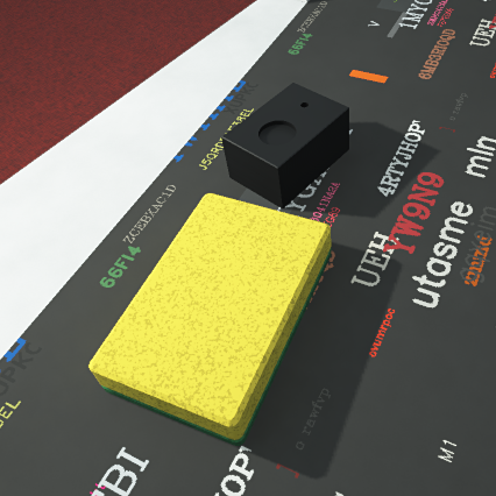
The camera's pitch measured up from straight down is 39°.
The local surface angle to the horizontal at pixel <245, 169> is 90°.
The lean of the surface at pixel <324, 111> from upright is 90°.
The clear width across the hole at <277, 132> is 2 centimetres.
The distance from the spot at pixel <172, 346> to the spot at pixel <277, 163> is 11 centimetres.
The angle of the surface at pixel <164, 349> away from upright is 90°.
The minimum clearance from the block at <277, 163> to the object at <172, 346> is 2 centimetres.
